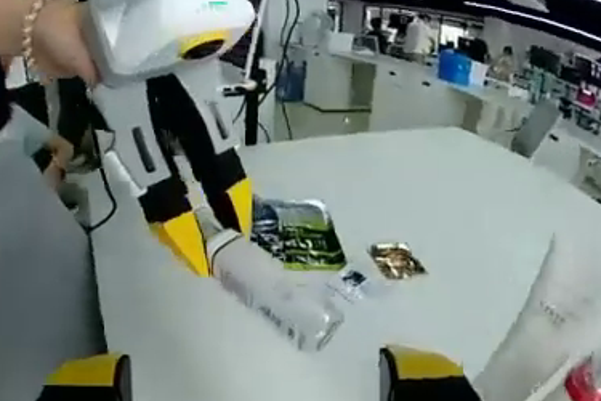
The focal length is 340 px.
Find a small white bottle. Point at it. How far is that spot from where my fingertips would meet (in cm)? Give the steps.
Where the fingertips would meet: at (282, 344), depth ≈ 12.8 cm
Small white bottle: at (302, 311), depth ≈ 16.9 cm
Ahead = object depth - fingertip depth = 16.9 - 12.8 = 4.1 cm
Right of the fingertips ≈ 1.3 cm
Down from the fingertips ≈ 0.0 cm
Total distance = √(ahead² + right² + down²) = √(4.1² + 1.3² + 0.0²) = 4.3 cm
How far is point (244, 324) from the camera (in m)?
0.31
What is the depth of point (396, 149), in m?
0.76
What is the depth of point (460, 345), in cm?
27.7
